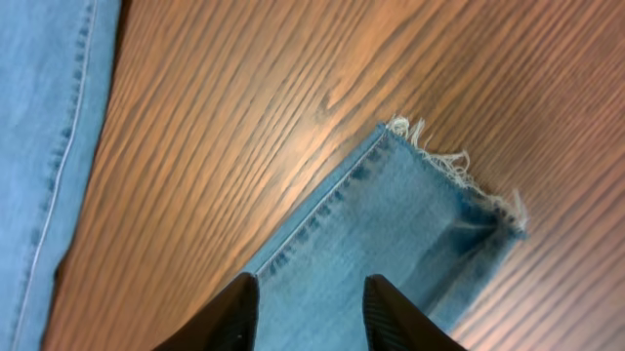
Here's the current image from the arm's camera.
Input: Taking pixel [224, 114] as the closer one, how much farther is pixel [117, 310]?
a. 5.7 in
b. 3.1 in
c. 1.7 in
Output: c.
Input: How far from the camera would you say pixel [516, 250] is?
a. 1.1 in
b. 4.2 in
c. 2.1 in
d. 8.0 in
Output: d.
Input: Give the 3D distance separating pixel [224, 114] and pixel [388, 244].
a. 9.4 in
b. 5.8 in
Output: b.
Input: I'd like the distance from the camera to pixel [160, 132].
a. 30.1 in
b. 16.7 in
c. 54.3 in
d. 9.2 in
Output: d.
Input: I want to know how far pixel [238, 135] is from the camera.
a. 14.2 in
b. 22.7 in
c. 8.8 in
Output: c.
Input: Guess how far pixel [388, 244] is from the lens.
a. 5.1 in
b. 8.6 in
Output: b.
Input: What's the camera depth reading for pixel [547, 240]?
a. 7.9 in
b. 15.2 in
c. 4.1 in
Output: a.
